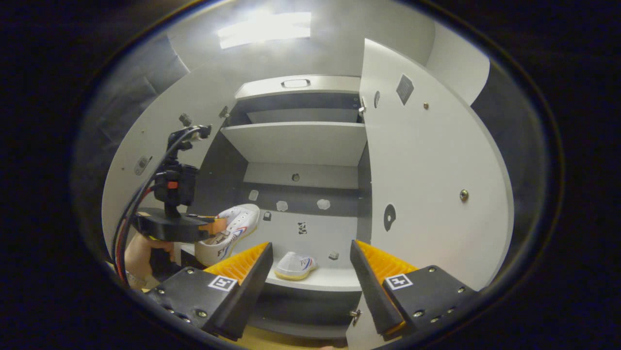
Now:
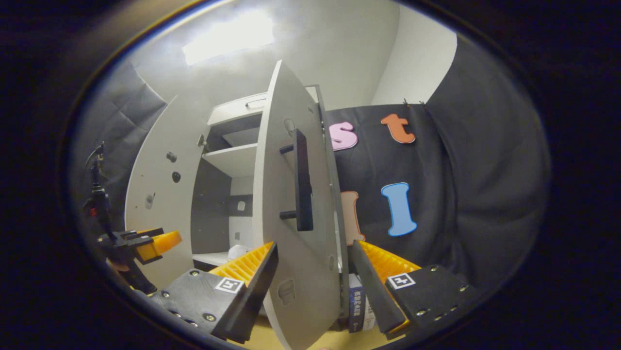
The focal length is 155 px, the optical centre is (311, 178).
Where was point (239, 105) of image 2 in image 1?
[274, 83]
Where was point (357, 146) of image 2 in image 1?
hidden
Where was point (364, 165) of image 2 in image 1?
hidden
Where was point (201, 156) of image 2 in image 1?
[219, 129]
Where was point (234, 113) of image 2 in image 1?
[266, 89]
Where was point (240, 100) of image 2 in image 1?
[275, 79]
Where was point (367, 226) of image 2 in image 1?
hidden
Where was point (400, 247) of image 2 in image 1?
hidden
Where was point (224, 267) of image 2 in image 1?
on the gripper
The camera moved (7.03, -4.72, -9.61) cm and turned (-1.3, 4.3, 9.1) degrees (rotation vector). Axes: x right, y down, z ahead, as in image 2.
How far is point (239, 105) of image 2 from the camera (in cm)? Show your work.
In image 1: (274, 83)
Lens distortion: too large to triangulate
Estimated depth ≈ 60.8 cm
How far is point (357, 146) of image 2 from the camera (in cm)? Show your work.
In image 1: hidden, so can't triangulate
Estimated depth ≈ 87.9 cm
